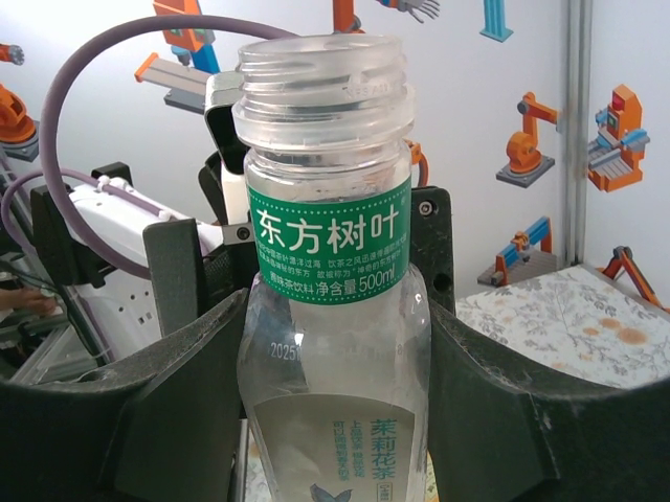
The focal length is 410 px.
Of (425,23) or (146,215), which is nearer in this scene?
(146,215)

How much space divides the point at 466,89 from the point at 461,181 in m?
0.174

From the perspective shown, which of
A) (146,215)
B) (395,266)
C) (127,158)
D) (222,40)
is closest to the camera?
(395,266)

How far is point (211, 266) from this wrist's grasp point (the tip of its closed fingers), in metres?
0.067

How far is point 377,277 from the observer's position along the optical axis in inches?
3.95

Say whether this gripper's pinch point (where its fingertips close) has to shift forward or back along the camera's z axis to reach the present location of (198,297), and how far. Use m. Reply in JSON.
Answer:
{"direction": "forward", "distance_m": 0.022}

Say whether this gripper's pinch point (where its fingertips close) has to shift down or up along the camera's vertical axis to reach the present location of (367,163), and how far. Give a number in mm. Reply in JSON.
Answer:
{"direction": "up", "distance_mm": 38}

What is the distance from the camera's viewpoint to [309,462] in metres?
0.121

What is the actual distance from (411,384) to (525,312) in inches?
29.15

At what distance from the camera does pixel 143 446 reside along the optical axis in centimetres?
6.7

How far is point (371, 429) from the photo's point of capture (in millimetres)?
112

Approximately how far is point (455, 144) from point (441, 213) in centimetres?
67.6

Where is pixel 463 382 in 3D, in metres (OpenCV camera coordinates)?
(0.028, 0.030, 0.093)

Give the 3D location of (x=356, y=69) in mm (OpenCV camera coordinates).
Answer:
(4, -36, 83)

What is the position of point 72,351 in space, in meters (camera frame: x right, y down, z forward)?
(-0.652, 0.253, 1.007)

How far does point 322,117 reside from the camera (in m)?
0.084

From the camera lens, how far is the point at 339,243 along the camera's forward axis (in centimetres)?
9.4

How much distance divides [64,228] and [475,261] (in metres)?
0.761

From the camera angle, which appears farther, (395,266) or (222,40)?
(222,40)

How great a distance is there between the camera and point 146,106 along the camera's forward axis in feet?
2.276

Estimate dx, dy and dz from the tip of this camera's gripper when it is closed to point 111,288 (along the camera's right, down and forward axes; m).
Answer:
(-0.282, 0.030, 0.365)

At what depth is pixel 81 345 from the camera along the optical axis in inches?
40.28

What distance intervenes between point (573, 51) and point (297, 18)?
49.2 centimetres

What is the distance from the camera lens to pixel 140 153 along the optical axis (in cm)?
72.2

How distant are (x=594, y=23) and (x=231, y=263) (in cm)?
82.0

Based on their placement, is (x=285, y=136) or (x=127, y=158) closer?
(x=285, y=136)

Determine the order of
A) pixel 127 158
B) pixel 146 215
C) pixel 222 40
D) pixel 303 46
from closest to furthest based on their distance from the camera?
pixel 303 46 < pixel 146 215 < pixel 222 40 < pixel 127 158
